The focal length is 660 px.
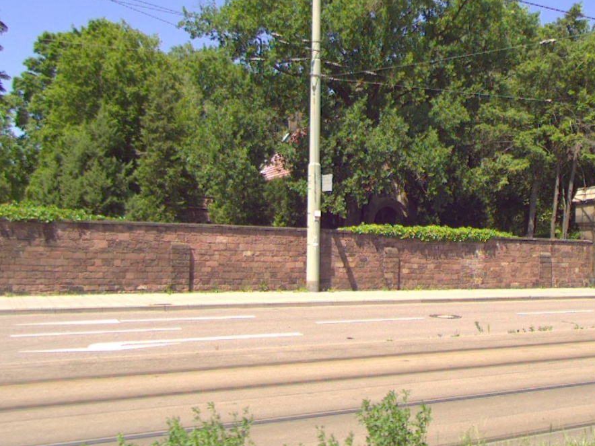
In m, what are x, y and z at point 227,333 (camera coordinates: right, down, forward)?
(-1.26, 1.95, 12.29)

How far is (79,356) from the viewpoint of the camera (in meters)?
9.46

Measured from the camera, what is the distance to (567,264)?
26.5 meters

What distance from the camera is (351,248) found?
22.4 meters

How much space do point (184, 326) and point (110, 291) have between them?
19.4 ft

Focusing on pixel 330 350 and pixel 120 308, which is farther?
pixel 120 308

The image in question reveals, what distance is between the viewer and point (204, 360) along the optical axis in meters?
9.05

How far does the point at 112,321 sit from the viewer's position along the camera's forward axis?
44.6 ft

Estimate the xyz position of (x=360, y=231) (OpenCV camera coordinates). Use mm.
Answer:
(2180, 294, 22558)

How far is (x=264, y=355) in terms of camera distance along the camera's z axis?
31.7 feet

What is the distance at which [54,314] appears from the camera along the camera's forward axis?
46.5ft

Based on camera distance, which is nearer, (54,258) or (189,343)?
(189,343)

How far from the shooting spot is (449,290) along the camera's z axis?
20.5 meters

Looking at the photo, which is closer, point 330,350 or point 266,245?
point 330,350

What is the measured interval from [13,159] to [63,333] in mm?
56525

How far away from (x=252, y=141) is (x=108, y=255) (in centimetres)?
1373

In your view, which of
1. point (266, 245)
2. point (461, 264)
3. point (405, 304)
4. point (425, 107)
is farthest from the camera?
point (425, 107)

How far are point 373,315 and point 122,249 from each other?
317 inches

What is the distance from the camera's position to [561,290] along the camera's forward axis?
2213 centimetres

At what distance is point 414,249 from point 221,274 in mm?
7200

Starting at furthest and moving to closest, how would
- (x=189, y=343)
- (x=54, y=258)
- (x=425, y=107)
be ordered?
1. (x=425, y=107)
2. (x=54, y=258)
3. (x=189, y=343)

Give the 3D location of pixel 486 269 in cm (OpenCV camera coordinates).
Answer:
(729, 172, 2489)

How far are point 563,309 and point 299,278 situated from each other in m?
8.32
